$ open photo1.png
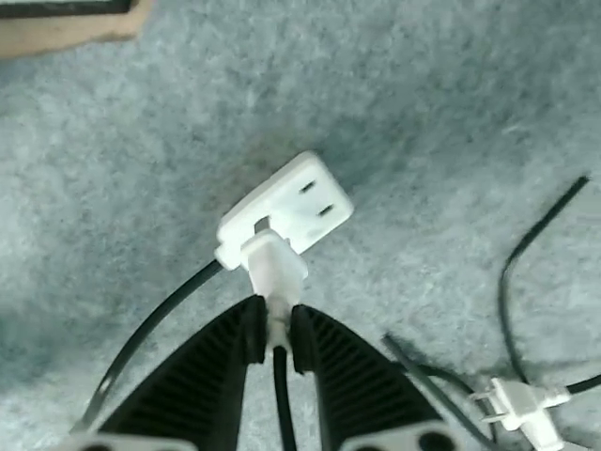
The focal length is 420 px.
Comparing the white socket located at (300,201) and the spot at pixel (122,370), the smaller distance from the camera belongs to the white socket located at (300,201).
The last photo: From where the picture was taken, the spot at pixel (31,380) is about 0.19 metres away.
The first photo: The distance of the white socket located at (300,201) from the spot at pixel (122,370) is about 0.12 metres.
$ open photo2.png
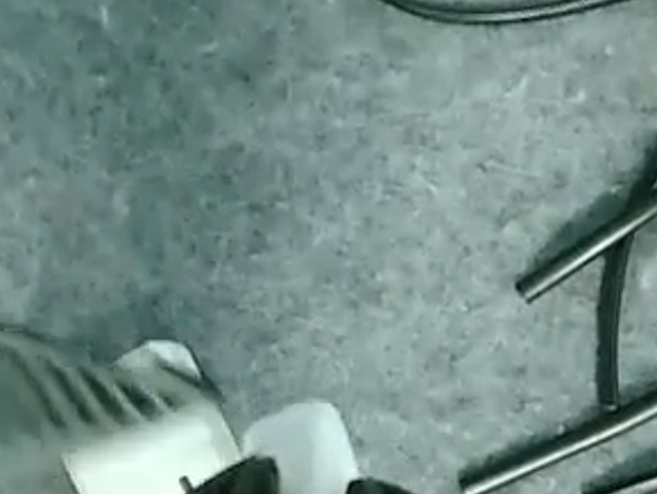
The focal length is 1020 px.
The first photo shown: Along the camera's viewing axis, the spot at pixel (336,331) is 0.11 metres out.
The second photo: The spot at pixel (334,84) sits 0.23 metres from the camera.
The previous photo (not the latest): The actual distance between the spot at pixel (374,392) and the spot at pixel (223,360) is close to 0.04 metres.
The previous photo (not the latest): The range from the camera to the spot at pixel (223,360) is 0.10 metres.
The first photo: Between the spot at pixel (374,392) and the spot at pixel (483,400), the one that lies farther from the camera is the spot at pixel (483,400).
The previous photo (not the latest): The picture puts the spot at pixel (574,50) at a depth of 0.18 metres.
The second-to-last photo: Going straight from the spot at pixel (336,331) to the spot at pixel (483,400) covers 0.16 metres.
